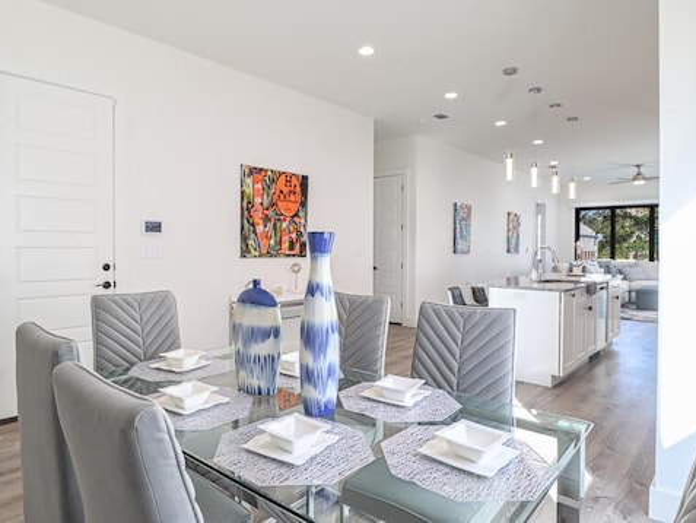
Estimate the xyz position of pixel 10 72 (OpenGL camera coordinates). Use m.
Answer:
(-2.17, 1.22, -2.75)

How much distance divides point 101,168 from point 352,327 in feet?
7.45

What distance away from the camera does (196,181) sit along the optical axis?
3.80 metres

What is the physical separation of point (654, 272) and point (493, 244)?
423cm

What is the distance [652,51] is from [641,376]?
2867mm

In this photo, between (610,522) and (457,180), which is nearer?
(610,522)

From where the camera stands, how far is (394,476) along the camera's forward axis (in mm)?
1057

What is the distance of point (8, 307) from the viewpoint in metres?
2.79

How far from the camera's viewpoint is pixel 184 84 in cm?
371

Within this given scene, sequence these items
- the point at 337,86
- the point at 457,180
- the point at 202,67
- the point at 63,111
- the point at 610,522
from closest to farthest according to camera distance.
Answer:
1. the point at 610,522
2. the point at 63,111
3. the point at 202,67
4. the point at 337,86
5. the point at 457,180

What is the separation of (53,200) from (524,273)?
30.3 ft

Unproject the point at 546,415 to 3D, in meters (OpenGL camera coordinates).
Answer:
(0.65, -0.51, -1.55)

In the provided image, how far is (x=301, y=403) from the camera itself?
152cm

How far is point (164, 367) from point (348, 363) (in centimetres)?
91

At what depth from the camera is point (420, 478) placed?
41.2 inches

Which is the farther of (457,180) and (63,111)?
(457,180)

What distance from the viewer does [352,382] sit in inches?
71.0

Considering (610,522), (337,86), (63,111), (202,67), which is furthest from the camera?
(337,86)

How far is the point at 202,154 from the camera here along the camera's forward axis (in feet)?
12.6

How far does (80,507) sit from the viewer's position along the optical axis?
1088mm

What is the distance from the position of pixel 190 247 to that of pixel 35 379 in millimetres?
2710

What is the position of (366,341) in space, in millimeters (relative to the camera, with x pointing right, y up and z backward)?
(90, -398, -2271)

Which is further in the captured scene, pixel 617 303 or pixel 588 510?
pixel 617 303
